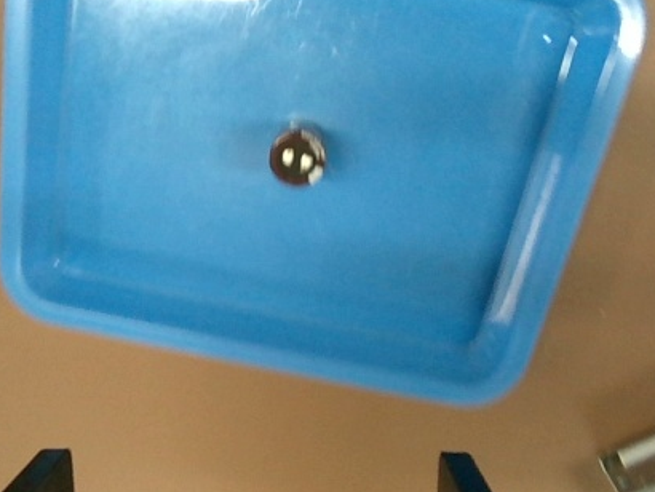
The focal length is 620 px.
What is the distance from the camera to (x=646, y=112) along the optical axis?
1.213ft

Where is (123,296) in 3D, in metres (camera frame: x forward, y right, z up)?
(0.396, -0.133, -0.033)

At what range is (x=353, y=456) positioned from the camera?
450 mm

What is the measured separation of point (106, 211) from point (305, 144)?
14.6 cm

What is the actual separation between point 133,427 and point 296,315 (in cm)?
15.1

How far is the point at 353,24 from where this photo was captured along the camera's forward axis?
352mm

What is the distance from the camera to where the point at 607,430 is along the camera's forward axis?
1.451 feet

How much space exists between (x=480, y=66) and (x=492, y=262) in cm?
12.2

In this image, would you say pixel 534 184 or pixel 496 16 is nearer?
pixel 496 16

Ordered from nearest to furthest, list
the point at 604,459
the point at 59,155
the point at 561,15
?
the point at 561,15 < the point at 59,155 < the point at 604,459

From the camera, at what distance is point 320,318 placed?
0.412m

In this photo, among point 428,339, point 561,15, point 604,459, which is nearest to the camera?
point 561,15

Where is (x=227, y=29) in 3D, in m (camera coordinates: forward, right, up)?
(0.352, -0.057, 0.124)

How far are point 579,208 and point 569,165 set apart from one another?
2.5cm

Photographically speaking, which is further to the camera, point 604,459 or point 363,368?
point 604,459

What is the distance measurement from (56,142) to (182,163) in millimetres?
78

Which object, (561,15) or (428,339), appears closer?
(561,15)

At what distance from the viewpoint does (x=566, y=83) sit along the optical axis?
0.359m

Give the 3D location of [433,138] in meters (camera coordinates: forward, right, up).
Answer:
(0.374, 0.063, 0.064)

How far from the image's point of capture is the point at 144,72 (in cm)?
36.0

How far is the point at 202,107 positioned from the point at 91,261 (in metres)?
0.127

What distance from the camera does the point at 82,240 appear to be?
1.296 ft

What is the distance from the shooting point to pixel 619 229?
39.4cm
